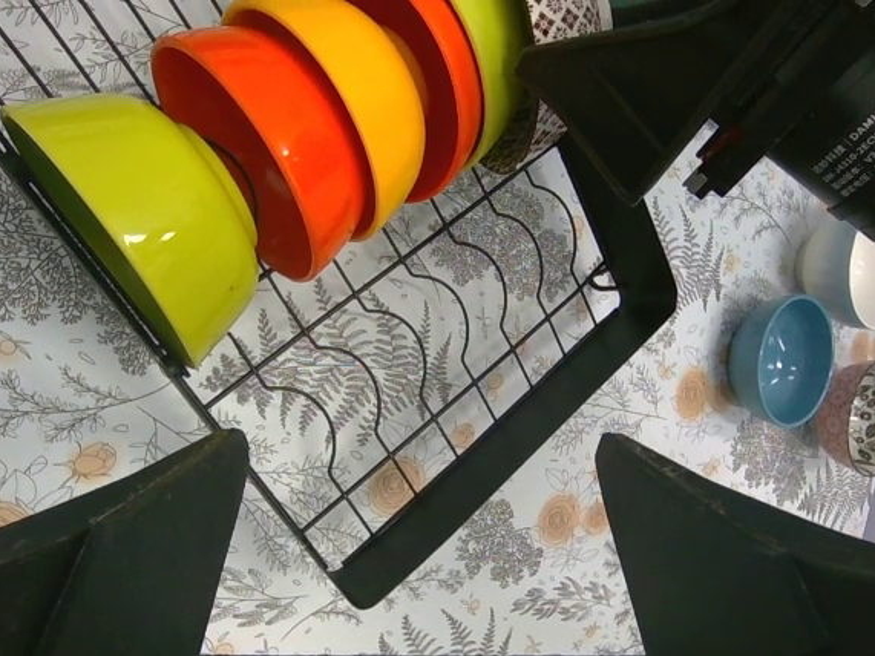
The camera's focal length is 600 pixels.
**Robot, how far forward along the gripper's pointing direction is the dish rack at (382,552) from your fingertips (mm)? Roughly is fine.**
58 mm

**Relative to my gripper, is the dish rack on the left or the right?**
left

